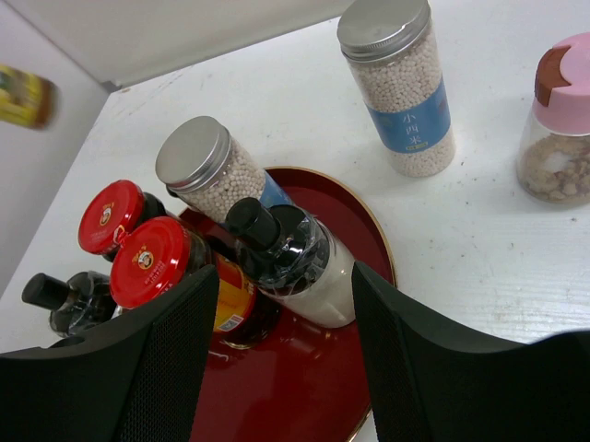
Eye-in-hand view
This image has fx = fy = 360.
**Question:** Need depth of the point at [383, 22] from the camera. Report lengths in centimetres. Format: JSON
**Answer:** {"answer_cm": 22.0}

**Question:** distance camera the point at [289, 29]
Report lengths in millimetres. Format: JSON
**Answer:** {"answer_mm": 577}

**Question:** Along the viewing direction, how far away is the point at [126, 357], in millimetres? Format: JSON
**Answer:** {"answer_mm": 71}

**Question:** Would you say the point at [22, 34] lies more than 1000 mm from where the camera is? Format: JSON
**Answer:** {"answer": false}

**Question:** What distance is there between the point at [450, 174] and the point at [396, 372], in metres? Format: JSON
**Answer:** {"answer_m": 0.272}

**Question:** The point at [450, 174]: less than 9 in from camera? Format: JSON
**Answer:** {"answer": false}

